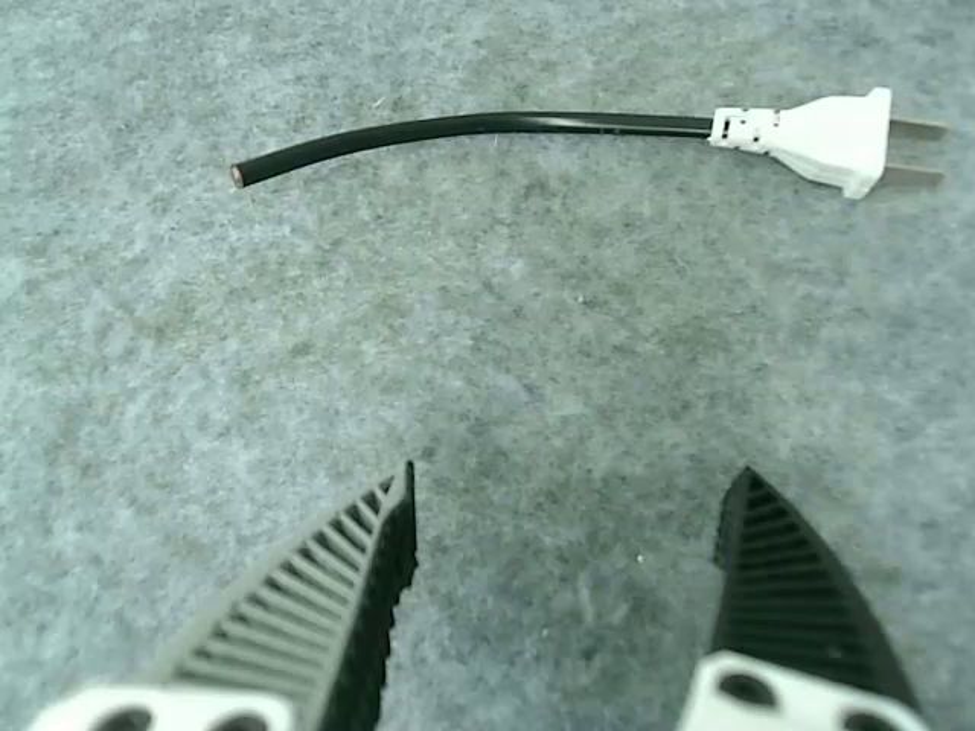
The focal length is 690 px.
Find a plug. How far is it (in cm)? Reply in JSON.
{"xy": [831, 137], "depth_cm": 16.1}
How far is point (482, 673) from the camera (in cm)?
14.2
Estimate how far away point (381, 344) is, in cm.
16.8
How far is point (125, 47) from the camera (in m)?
0.208
